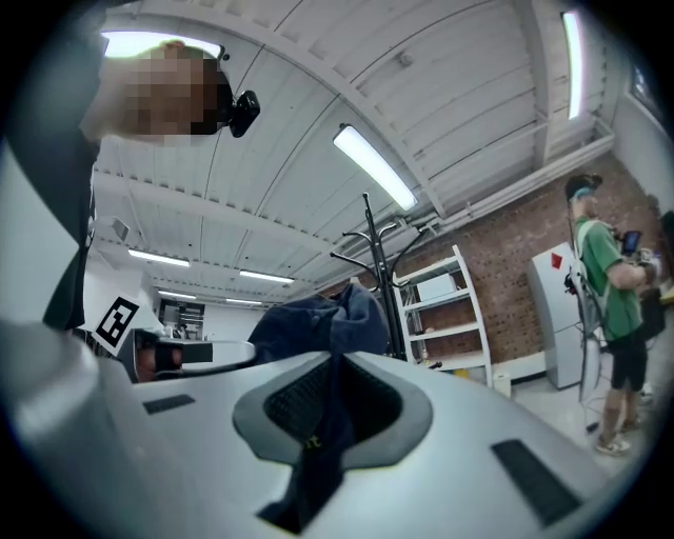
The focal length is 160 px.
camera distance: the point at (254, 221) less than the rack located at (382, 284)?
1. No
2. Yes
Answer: 1.
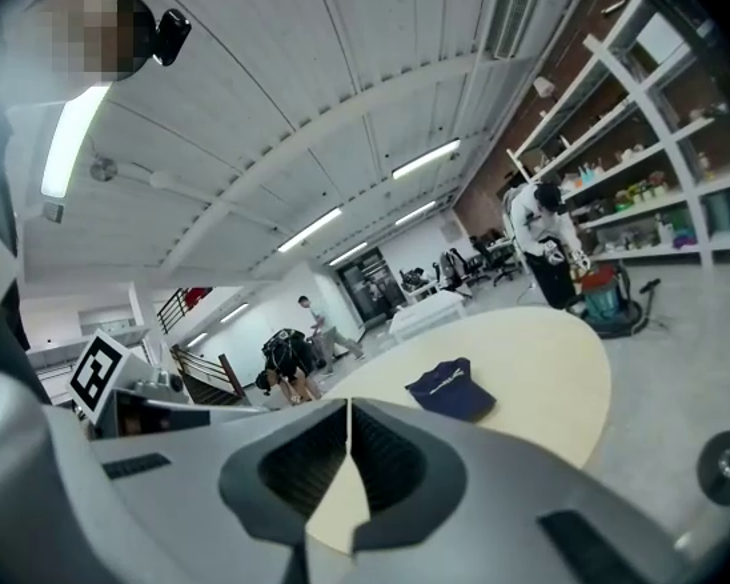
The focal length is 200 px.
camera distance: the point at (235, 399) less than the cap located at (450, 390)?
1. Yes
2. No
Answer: 2.
